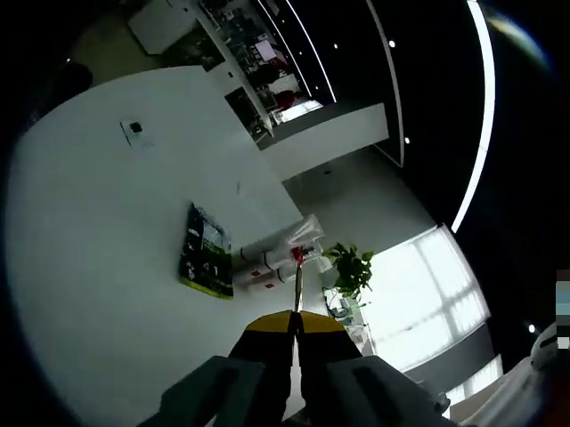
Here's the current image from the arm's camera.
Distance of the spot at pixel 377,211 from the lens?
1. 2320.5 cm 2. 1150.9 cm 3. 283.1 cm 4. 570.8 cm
3
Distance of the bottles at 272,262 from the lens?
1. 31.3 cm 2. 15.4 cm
1
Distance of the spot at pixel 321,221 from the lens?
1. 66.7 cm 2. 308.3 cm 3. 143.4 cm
2
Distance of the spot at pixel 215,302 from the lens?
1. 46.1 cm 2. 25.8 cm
2
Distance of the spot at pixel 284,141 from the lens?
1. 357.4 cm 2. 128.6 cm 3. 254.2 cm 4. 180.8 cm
3
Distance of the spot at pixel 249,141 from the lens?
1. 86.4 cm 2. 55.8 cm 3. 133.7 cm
1
